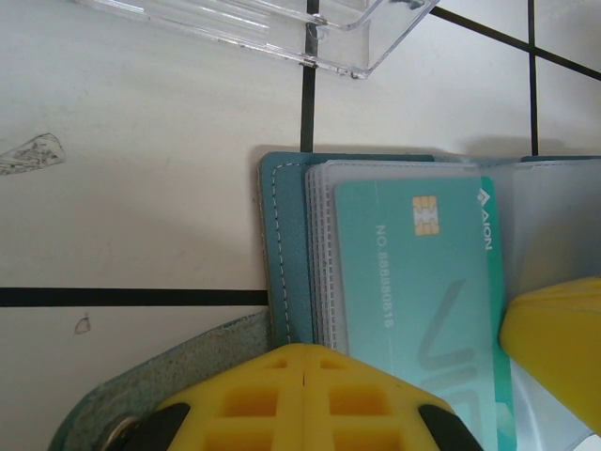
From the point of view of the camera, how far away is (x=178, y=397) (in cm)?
6.7

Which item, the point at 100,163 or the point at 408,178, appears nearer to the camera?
the point at 100,163

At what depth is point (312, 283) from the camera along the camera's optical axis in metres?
0.09

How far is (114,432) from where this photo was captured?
7.9cm

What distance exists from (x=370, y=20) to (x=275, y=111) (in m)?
0.05

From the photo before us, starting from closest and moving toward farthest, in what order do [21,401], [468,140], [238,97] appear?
[21,401], [238,97], [468,140]

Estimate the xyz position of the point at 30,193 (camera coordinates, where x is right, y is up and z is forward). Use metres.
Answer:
(-0.057, 0.007, 0.078)

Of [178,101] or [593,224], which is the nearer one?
[178,101]

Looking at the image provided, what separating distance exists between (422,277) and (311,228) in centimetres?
3.5

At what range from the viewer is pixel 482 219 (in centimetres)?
11.3

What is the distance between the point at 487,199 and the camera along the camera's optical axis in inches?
4.49

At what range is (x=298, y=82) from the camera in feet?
0.35

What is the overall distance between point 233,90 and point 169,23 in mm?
22

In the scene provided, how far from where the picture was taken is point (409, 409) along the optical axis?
0.06 meters

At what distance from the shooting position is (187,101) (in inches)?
3.65

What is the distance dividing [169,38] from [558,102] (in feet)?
0.51

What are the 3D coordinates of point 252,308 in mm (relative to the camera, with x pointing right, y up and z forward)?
(-12, -21, 95)

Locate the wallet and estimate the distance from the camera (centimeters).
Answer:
(287, 272), 9.2 centimeters
